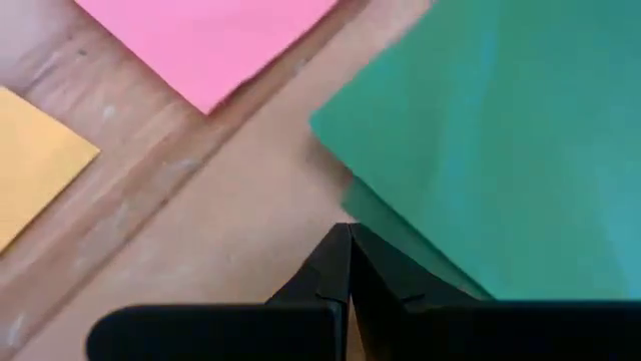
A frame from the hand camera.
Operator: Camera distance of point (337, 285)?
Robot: 65 mm
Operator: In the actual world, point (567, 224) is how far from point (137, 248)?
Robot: 155 mm
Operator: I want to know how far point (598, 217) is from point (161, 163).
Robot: 165 mm
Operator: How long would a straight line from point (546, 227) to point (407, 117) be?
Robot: 66 mm
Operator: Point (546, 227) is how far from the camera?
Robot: 120 mm
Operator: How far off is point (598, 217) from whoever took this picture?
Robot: 123 mm
